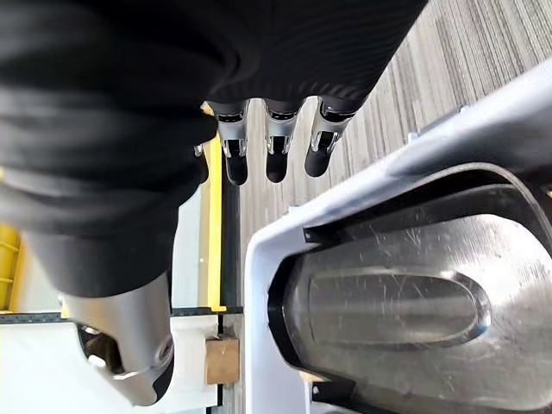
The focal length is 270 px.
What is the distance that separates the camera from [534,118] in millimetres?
129

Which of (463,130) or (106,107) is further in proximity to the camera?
(463,130)

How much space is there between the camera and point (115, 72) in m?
0.04

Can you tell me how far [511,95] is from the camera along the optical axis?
0.13m

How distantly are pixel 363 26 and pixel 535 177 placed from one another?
6.93 inches

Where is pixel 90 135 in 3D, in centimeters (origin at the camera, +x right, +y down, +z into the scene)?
(-2.9, -1.4, 4.6)

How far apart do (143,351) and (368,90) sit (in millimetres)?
105

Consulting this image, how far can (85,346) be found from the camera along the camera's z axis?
0.07 metres

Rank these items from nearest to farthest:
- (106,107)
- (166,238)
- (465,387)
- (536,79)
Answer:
(106,107) → (166,238) → (536,79) → (465,387)

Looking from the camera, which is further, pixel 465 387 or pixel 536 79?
pixel 465 387

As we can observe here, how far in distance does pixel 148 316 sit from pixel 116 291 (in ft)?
0.04

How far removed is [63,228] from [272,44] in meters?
0.06

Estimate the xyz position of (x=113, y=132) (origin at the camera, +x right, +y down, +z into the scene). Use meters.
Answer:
(-0.026, -0.015, 0.047)

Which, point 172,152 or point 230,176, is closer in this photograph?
point 172,152

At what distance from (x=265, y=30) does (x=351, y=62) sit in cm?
2.8

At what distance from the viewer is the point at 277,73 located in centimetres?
7.2

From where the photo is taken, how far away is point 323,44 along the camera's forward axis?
6.4 cm

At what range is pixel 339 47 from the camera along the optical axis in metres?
0.07

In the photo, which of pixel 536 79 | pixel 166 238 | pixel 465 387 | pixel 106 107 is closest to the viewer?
pixel 106 107

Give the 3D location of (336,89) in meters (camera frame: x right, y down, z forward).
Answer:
(0.022, -0.040, 0.083)

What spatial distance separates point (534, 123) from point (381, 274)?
4.92 inches

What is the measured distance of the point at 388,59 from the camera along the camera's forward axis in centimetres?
7.5

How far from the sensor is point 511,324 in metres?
0.14
